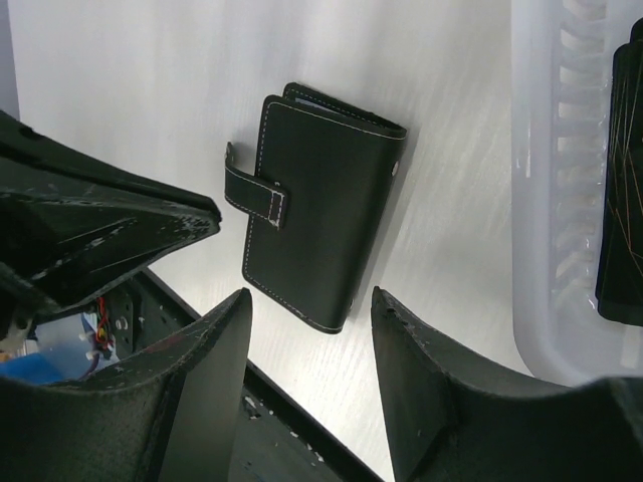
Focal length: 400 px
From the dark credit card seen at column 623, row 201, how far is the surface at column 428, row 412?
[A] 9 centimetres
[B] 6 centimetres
A

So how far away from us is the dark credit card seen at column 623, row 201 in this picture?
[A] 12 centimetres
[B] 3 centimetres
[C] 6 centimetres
A

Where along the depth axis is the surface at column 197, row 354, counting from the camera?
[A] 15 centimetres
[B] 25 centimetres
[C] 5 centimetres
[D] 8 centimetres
D

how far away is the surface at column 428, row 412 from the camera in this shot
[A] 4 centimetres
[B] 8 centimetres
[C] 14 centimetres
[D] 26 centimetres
B

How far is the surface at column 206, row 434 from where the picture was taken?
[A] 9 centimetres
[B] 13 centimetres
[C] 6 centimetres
A

